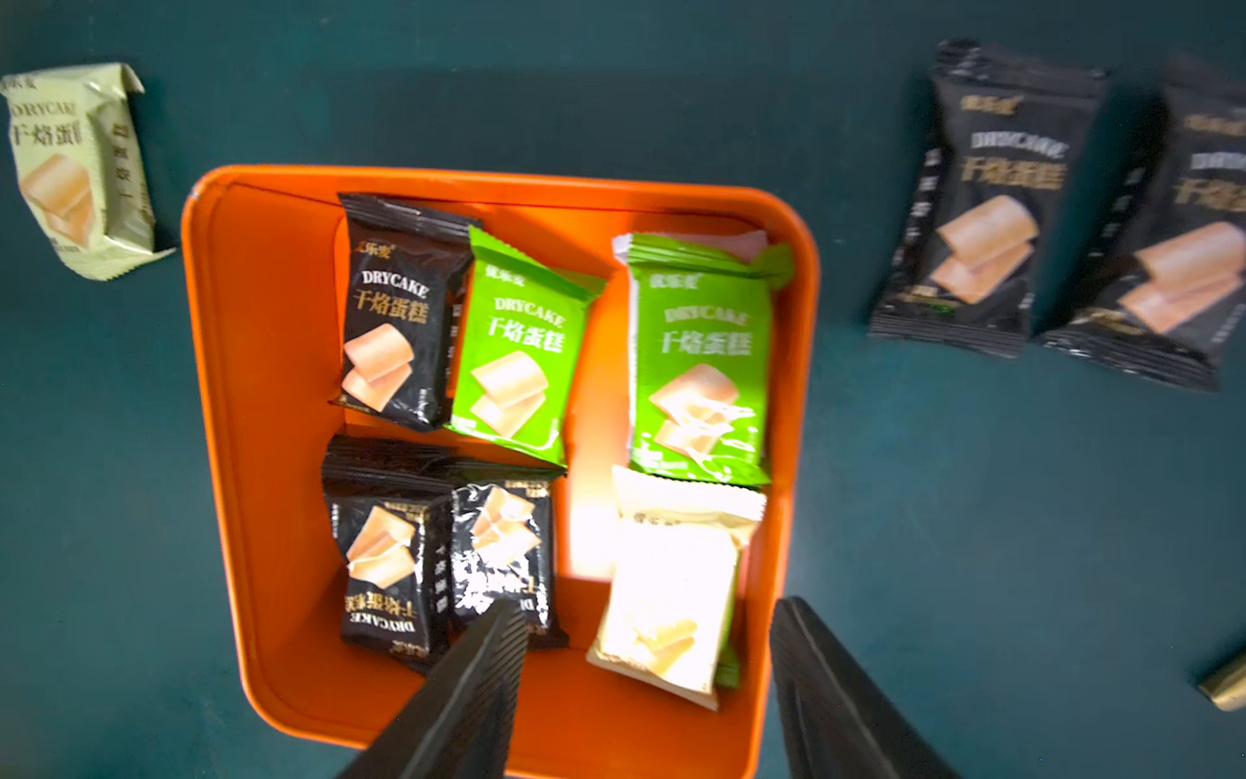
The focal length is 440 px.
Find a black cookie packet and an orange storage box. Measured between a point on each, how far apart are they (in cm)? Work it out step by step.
Black cookie packet: pixel (503, 558), depth ≈ 18.7 cm
Orange storage box: pixel (599, 726), depth ≈ 17.6 cm
Difference in the image plane ≈ 7.2 cm
Depth difference = 18.7 − 17.6 = 1.1 cm
Distance = √(difference in the image plane² + depth difference²) = √(7.2² + 1.1²) = 7.3 cm
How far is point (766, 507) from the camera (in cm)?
15.9
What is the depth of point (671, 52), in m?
0.162
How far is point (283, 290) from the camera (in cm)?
16.2
